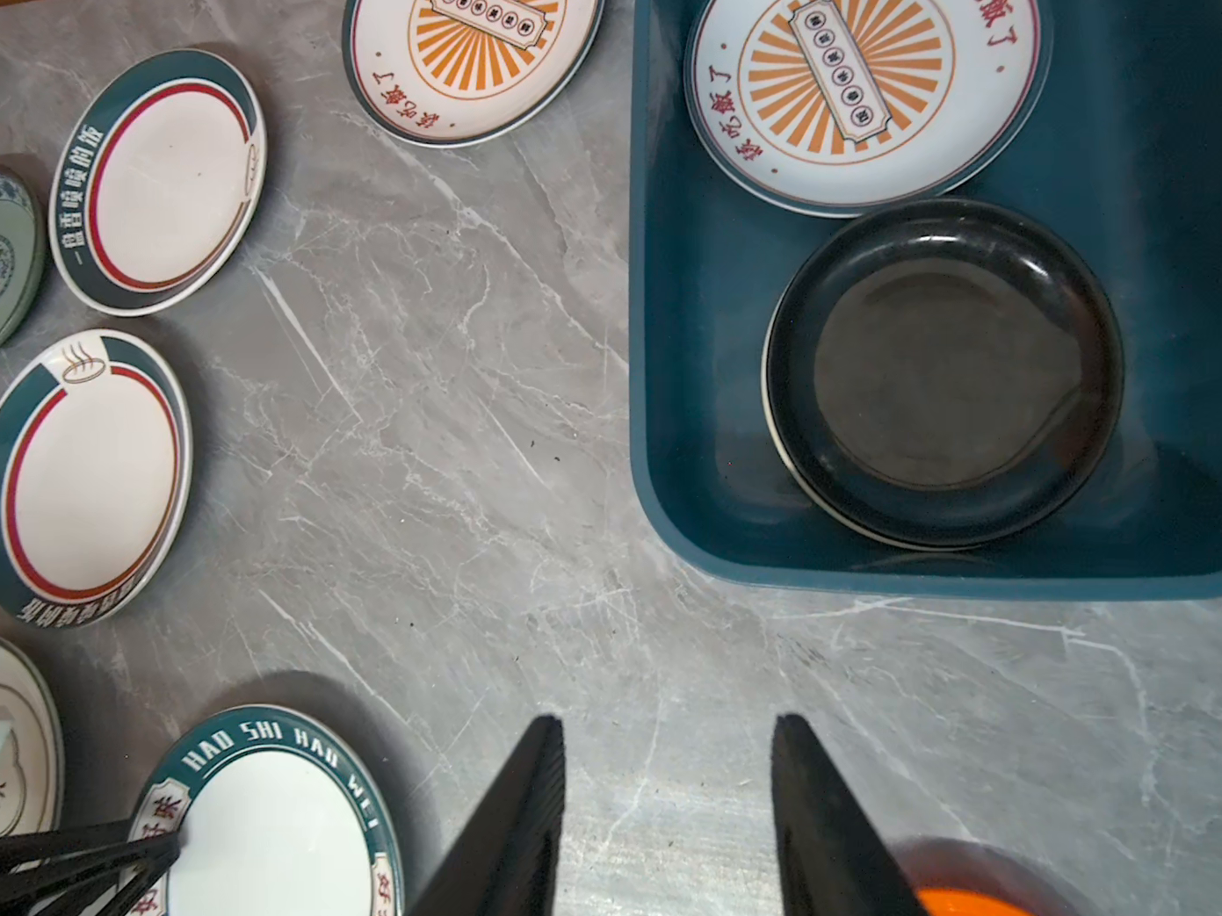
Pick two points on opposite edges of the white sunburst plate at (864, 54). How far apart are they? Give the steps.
Physical size ≈ 17.4 cm
Opposite edges: (688, 104), (1039, 5)
Size in the image = sqrt((1039 - 688)^2 + (104 - 5)^2) = 365 px
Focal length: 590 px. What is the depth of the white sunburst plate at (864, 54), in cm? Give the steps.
Depth = focal length * physical size / size in the image = 590 * 17.4 / 365 = 28.1 cm
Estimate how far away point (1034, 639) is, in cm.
27.1
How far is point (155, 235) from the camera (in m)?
0.42
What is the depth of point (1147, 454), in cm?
26.5
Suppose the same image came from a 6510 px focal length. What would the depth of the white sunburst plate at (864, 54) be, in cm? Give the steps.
Depth = focal length * physical size / size in the image = 6510 * 17.4 / 365 = 310.3 cm
